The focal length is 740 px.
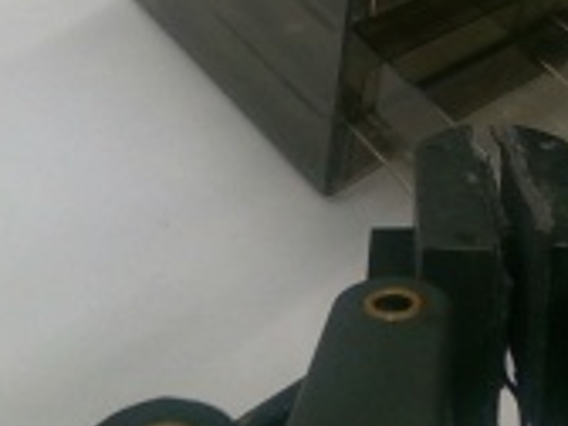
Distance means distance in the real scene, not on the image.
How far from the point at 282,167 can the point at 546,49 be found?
0.126 meters

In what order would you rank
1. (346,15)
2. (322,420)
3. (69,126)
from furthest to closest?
(69,126), (346,15), (322,420)

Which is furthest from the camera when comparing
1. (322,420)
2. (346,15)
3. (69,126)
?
(69,126)

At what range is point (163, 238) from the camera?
0.787ft

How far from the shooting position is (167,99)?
0.277 meters

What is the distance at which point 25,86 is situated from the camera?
27.8 cm

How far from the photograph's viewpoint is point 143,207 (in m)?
0.247

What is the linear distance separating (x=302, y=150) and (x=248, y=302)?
0.174 ft

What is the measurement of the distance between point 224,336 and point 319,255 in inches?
1.56

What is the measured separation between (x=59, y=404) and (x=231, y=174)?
9.0cm

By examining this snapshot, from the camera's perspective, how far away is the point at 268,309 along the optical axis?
8.83 inches

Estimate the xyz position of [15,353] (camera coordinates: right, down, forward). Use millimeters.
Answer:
(-71, 38, 216)

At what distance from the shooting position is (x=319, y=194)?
0.825ft

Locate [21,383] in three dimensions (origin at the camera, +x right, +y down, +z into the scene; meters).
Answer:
(-0.067, 0.045, 0.210)

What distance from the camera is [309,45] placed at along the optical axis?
8.26 inches

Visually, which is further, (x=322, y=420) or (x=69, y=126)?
(x=69, y=126)

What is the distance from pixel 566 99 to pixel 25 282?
0.670 ft

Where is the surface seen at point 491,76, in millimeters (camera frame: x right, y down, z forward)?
(82, -54, 279)

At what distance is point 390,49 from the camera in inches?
8.07

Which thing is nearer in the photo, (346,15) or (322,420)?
(322,420)

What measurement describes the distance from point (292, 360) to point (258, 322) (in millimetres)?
16

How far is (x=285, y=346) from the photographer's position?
217mm
